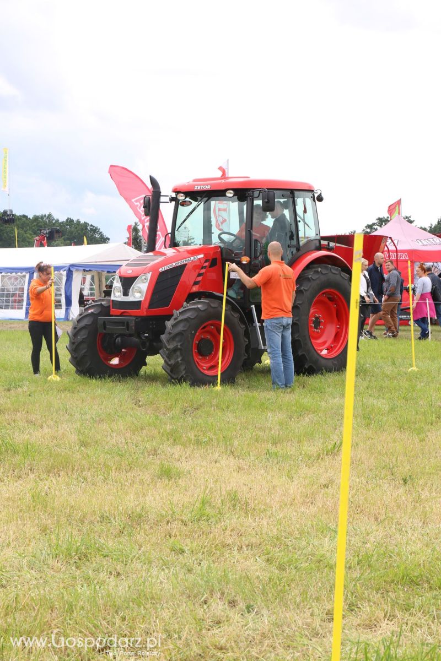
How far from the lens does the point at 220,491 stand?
401 cm

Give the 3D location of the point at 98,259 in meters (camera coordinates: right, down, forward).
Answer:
(-4.23, -2.46, 23.41)

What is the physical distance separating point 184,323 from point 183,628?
5085 mm

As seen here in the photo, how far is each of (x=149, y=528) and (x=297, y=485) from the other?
3.54 feet

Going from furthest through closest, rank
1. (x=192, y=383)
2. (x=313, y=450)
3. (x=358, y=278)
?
1. (x=192, y=383)
2. (x=313, y=450)
3. (x=358, y=278)

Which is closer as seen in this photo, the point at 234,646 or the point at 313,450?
the point at 234,646

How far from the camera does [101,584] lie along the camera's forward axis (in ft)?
9.33

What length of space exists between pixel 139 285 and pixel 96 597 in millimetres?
5420

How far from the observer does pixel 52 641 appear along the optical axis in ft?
7.99

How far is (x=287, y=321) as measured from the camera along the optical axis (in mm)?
7684

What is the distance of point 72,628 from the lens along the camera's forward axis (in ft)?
8.21

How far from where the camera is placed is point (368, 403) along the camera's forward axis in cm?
670

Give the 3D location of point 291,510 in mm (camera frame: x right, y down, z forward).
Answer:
(394, 1002, 3746)

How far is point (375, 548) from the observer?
125 inches

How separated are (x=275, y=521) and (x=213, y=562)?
1.83 ft

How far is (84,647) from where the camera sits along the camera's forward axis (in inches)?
95.0

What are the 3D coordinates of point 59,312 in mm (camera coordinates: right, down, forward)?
(-5603, -642, 23391)

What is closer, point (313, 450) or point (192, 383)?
point (313, 450)

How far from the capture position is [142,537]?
11.0 feet

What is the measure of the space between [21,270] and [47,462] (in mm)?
20298

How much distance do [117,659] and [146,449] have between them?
2.77 metres

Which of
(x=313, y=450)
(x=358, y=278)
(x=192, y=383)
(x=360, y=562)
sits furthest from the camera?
(x=192, y=383)

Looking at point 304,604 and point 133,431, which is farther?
point 133,431
